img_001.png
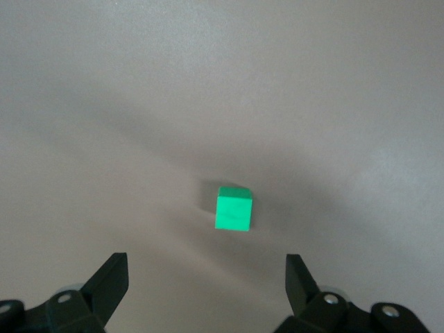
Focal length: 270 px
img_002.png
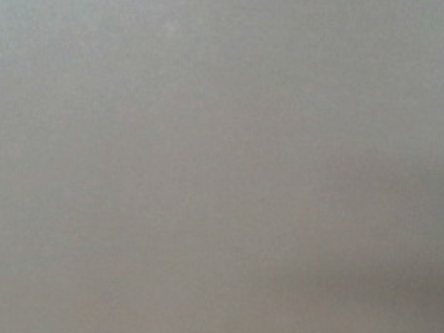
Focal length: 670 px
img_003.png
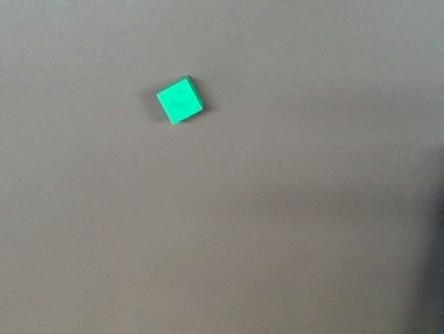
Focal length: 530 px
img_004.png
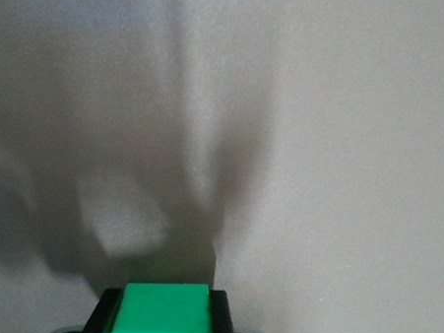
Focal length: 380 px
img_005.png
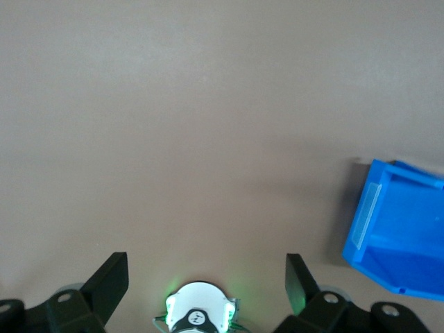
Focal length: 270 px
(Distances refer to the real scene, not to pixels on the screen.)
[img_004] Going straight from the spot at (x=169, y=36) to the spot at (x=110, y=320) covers 10.1 cm.
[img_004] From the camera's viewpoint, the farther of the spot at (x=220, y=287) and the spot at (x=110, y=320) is the spot at (x=220, y=287).
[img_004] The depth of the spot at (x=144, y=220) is 15.1 cm.
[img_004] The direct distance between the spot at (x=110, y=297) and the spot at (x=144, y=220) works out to 3.3 cm.
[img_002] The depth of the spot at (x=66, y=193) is 61.8 cm.
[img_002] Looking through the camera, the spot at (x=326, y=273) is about 60.7 cm away.
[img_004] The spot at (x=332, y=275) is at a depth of 17.7 cm.
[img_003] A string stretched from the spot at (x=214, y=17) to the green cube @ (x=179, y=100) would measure 8.8 cm.
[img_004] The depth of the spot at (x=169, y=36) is 13.1 cm.
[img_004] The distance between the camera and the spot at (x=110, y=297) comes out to 14.5 cm.
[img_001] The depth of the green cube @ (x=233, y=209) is 25.6 cm.
